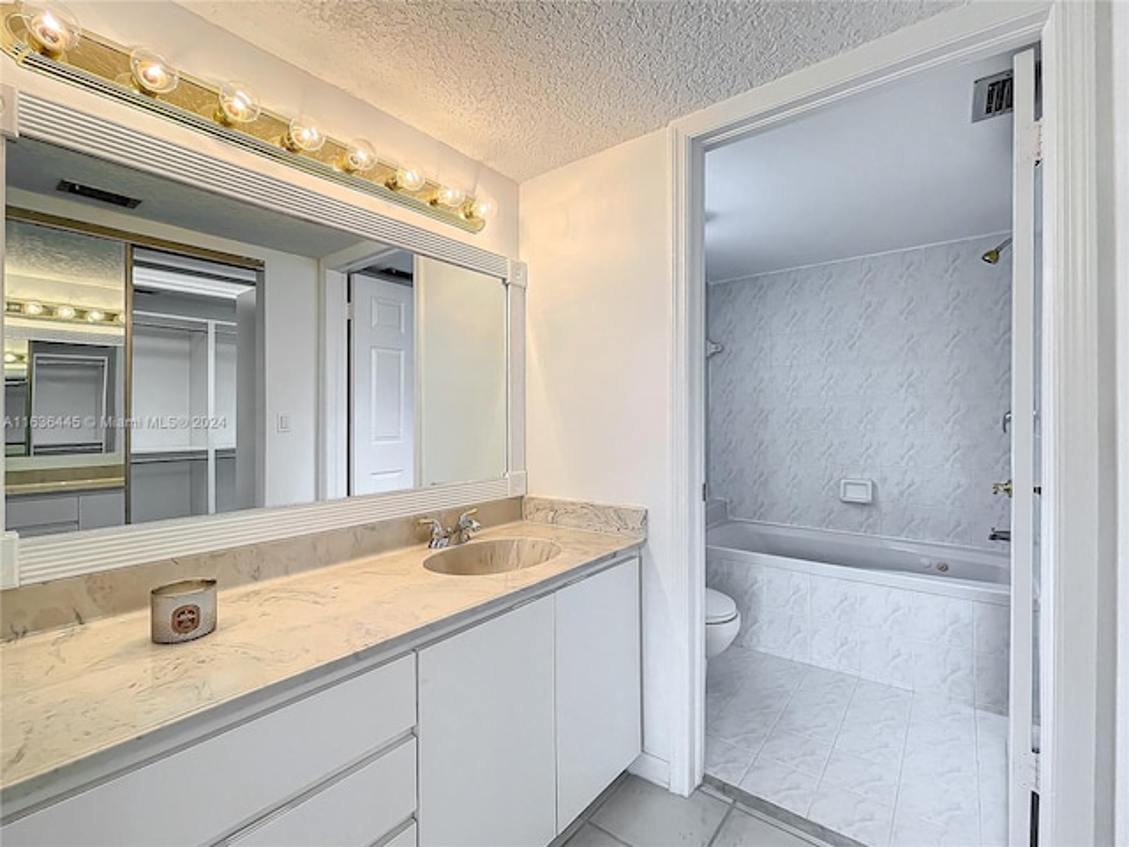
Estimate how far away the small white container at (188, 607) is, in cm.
96.6
